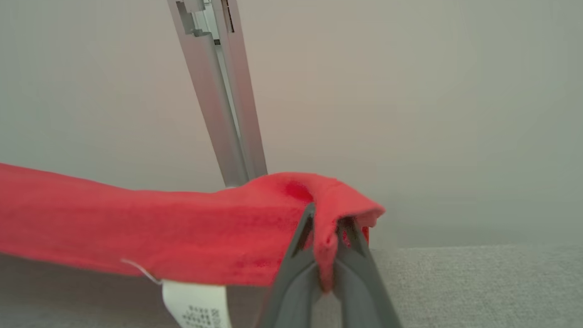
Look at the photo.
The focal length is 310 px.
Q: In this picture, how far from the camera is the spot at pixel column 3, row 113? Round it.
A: 49 centimeters.
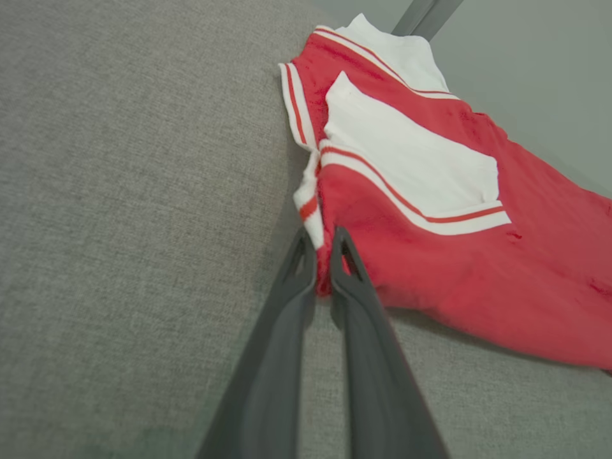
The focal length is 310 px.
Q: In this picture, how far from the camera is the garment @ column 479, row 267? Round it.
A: 18 centimeters.
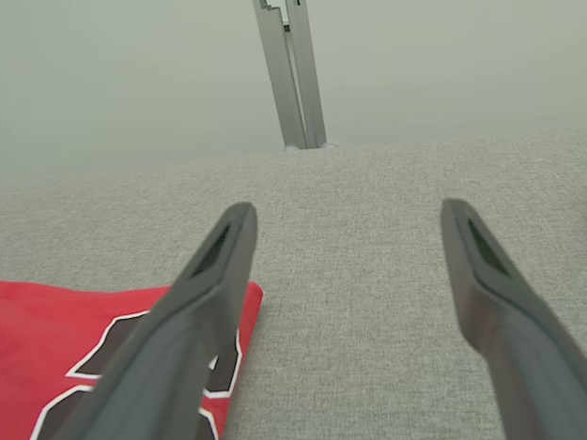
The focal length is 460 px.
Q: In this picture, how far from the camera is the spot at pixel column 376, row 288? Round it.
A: 28 centimeters.
